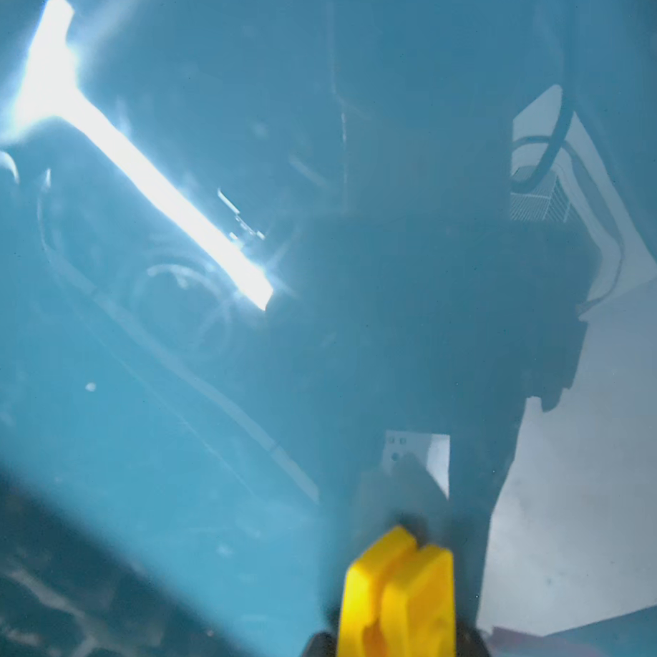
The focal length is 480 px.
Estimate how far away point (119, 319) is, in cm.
6.4
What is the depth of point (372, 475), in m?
0.07
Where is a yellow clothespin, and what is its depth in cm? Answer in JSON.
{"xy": [393, 655], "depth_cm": 7.7}
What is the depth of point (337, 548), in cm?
8.3
